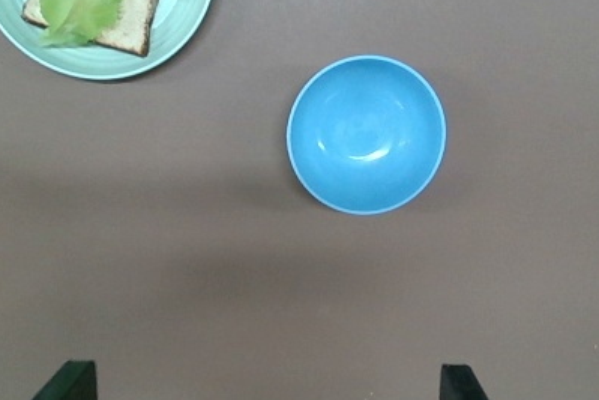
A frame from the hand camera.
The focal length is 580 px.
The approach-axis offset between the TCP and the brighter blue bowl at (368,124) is 37.1 cm.
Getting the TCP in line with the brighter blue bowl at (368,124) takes 6.4 cm right and 6.0 cm up.
